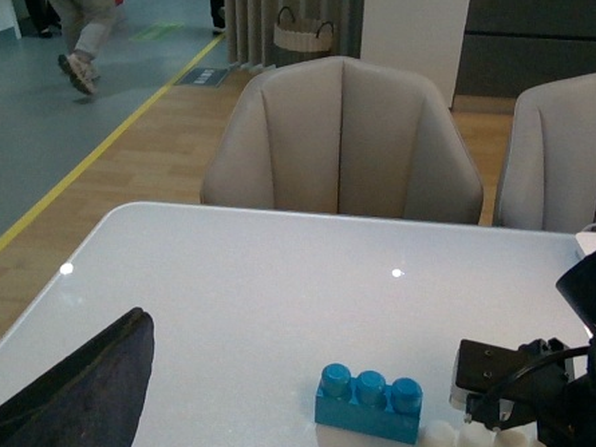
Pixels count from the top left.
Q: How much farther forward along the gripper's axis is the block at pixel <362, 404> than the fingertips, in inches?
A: ~9.8 inches
